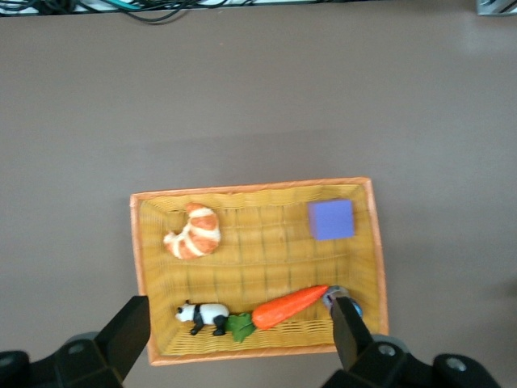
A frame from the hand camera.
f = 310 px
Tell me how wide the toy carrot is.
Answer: about 3.4 centimetres
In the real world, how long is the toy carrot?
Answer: about 14.2 centimetres
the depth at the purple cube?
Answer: about 50.6 centimetres
